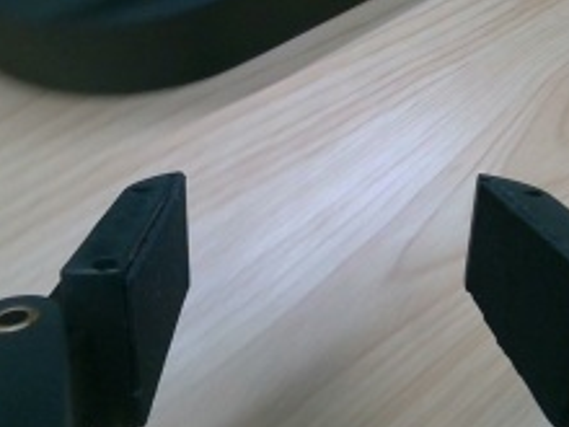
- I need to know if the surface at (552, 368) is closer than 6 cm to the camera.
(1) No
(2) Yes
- (1) No
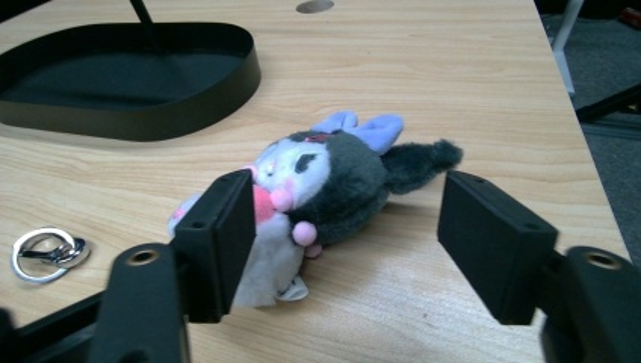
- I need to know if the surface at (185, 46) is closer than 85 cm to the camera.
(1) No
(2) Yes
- (2) Yes
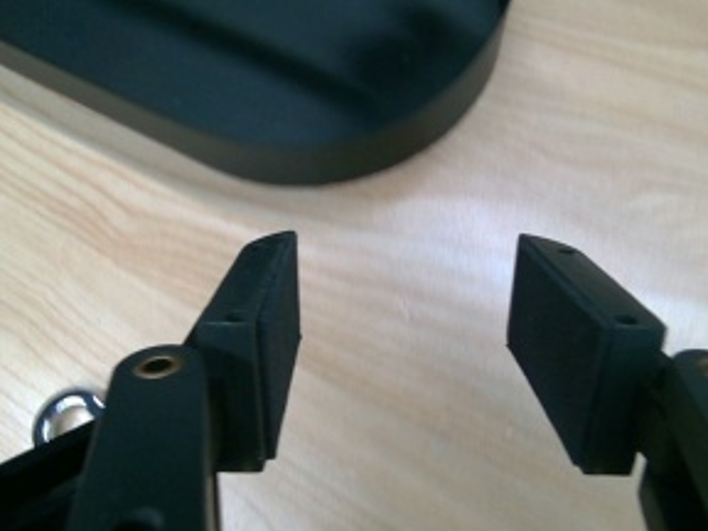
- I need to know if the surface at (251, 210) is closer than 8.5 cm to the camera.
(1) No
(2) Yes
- (1) No
